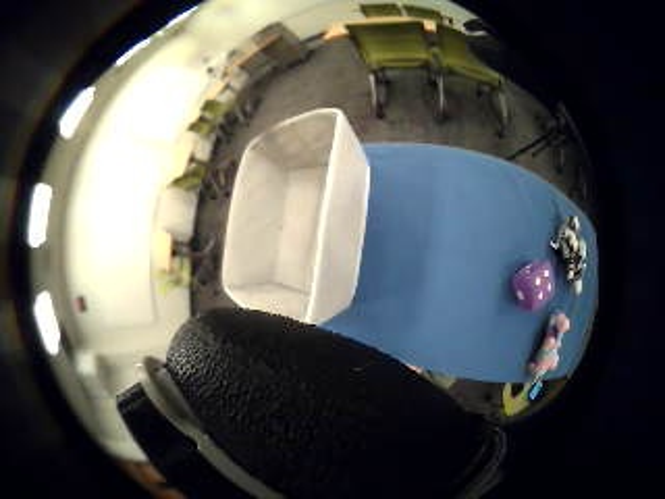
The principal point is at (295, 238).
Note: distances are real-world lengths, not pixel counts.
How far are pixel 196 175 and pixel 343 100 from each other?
1.956 meters

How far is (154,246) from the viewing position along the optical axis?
175.5 cm

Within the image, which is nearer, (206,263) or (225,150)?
(206,263)

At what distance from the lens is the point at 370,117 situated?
1.012m

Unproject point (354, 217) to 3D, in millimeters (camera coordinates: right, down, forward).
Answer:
(99, -37, 264)

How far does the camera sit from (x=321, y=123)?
23.0 cm

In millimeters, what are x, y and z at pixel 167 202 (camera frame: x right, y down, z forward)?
(-1840, -524, 1884)

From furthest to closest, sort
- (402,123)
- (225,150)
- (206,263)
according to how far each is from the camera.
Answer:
(225,150) > (206,263) > (402,123)

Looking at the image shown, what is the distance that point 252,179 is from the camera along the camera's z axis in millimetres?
325

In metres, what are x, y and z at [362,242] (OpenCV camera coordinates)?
(0.134, 0.006, 0.309)

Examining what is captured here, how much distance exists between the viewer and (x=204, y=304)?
195.5 cm

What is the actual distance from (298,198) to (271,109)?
2185 mm

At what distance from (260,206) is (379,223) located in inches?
9.86

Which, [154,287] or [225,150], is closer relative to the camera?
[154,287]

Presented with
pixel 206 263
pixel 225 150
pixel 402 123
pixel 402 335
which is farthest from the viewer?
pixel 225 150

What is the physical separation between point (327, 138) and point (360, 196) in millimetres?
124

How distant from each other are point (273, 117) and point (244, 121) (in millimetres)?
641

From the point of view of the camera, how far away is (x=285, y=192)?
0.391m

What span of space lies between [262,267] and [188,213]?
241.8 cm

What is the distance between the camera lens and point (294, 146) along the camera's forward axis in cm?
30.4

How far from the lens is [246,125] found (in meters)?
2.031

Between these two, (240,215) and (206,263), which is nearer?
(240,215)

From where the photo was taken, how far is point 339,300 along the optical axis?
26.1cm
